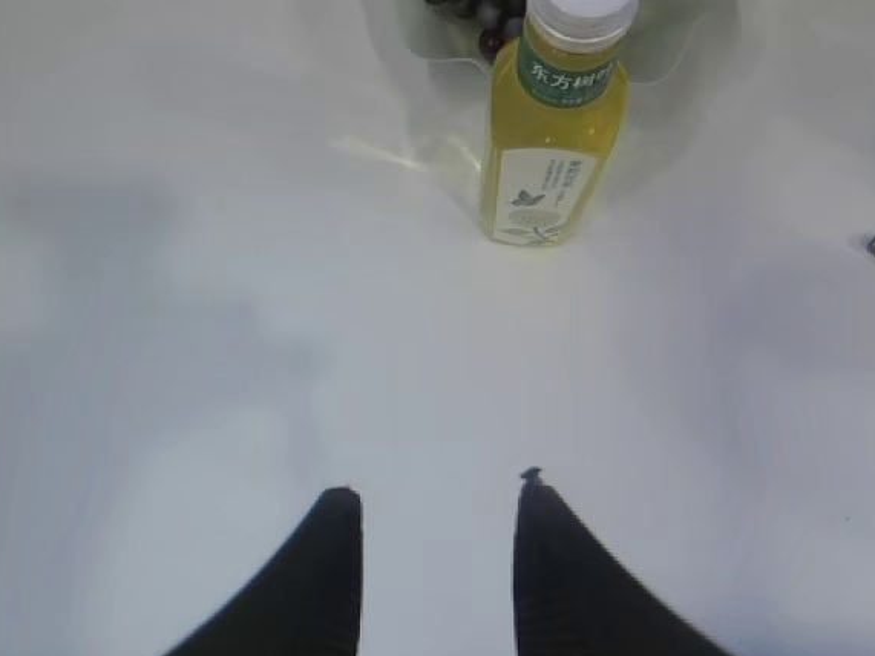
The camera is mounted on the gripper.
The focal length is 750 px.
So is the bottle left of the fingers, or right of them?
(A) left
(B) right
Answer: B
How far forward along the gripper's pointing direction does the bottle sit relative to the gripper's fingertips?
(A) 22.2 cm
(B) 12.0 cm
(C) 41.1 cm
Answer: A
